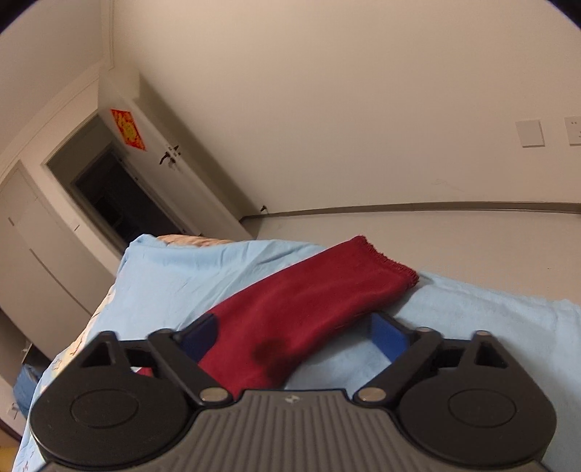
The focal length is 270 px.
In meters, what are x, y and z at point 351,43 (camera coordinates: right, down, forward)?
(0.216, -0.768, 0.759)

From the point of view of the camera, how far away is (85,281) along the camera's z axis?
2065 millimetres

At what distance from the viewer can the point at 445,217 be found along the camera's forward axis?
44.13 inches

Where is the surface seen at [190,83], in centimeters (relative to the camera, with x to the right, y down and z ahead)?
(-71.8, -116.9, 150.7)

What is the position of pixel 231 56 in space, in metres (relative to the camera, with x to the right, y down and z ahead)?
(-0.329, -1.039, 1.131)

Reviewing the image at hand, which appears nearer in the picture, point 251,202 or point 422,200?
point 422,200

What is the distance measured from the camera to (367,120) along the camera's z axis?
3.394 ft

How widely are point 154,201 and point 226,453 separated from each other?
433.9cm

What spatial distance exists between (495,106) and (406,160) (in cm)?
50.8

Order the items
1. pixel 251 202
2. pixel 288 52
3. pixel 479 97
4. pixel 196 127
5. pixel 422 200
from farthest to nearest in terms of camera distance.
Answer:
1. pixel 251 202
2. pixel 196 127
3. pixel 422 200
4. pixel 288 52
5. pixel 479 97

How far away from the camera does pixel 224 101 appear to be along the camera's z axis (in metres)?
1.481

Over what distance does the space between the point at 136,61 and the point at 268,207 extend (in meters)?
1.867

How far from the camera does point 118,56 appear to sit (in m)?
1.689

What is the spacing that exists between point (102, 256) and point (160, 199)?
1.752 meters

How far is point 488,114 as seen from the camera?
64.9 centimetres

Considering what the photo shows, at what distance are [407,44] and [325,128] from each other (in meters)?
0.632

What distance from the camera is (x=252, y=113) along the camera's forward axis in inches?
56.70

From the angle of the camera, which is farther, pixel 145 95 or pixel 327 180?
pixel 145 95

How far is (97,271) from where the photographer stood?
2140 mm

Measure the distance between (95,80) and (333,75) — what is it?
274.4cm

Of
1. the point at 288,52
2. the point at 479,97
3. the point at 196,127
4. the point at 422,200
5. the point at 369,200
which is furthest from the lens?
the point at 196,127

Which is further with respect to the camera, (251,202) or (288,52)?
(251,202)

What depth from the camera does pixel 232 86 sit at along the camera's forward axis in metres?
1.334
